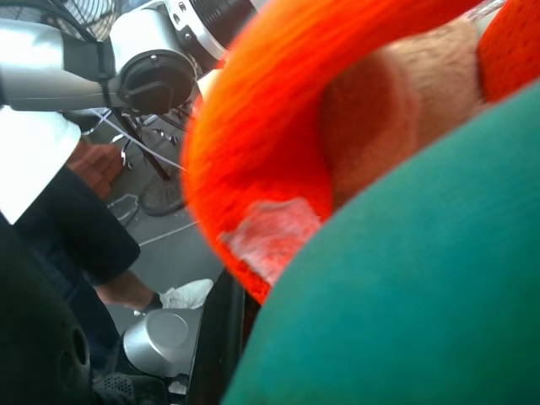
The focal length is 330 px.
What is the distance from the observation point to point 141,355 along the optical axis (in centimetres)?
38.9

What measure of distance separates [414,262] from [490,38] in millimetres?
60

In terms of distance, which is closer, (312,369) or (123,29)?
(312,369)

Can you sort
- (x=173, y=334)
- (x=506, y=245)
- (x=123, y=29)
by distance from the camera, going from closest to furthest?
(x=506, y=245) → (x=123, y=29) → (x=173, y=334)

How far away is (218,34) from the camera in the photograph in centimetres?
25.4

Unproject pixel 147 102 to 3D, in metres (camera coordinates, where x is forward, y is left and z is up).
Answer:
(0.276, 0.099, 0.083)

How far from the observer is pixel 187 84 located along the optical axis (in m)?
0.272

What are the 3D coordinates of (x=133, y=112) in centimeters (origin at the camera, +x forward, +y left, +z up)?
(29.1, 11.6, 7.9)

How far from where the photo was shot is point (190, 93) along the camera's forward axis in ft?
0.922

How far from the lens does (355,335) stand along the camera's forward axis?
0.162 feet

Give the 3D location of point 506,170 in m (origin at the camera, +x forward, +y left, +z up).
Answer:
(0.046, -0.034, 0.005)

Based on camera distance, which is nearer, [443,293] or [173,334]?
[443,293]

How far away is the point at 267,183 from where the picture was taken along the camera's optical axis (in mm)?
61

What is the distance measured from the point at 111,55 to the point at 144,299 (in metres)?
0.819

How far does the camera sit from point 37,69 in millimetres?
257

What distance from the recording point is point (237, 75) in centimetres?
6.0

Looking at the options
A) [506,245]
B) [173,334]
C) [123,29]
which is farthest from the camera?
[173,334]

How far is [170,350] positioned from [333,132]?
1.317 feet

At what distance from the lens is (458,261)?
46mm

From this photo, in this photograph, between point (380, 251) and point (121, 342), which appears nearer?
point (380, 251)

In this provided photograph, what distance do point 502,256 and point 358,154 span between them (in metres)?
0.030

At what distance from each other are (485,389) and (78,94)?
12.49 inches
